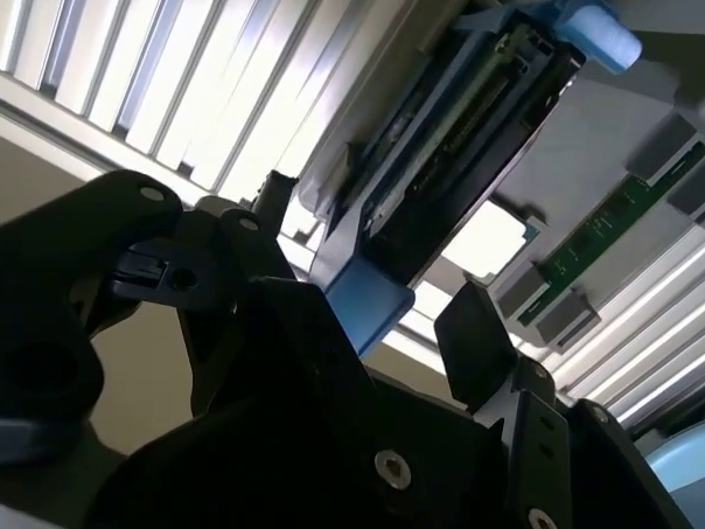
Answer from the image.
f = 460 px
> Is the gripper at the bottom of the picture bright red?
No, the gripper is black.
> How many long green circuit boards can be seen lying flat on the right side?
One.
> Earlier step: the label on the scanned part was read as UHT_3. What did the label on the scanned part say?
The label on the scanned part said UHT_3.
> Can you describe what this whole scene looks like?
A black robotic gripper with two jaws reaches in from the bottom of a tilted view. Near its jaws is a dark, upright piece held in a blue frame, with a bright white slotted surface behind it on the left. On the right, a green board with grey blocks sits on a pale surface near more slots.
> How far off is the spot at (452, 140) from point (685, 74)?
7.2 centimeters
